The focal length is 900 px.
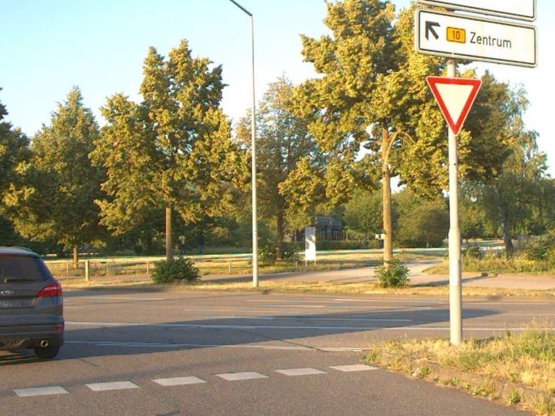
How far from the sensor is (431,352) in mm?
11118

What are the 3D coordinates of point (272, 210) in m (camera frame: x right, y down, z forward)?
(-0.23, 0.12, 41.40)

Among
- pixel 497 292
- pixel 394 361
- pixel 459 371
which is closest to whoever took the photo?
pixel 459 371

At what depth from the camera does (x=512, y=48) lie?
39.9 ft

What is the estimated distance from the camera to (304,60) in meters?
31.4

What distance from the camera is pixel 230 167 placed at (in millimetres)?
35525

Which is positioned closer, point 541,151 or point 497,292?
point 497,292

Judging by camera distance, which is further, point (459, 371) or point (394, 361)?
point (394, 361)

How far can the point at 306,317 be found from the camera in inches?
787

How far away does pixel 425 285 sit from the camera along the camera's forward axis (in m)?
32.0

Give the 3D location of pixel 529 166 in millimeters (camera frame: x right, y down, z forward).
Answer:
(16262, -2558, 57358)

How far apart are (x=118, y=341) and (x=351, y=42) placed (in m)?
16.2

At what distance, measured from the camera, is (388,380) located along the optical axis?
32.7 feet

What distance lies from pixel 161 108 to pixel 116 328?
63.0 ft

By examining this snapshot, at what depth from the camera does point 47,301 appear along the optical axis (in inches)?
445

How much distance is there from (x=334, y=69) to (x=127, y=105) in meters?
8.69

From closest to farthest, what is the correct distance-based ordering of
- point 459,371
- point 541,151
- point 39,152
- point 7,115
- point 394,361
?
point 459,371
point 394,361
point 7,115
point 39,152
point 541,151

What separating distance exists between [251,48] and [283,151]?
9.57 meters

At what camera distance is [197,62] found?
1417 inches

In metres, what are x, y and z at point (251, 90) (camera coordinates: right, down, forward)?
(-0.96, -4.09, 33.09)

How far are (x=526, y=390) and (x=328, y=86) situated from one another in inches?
864

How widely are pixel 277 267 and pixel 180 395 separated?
34709mm

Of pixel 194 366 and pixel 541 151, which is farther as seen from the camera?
pixel 541 151
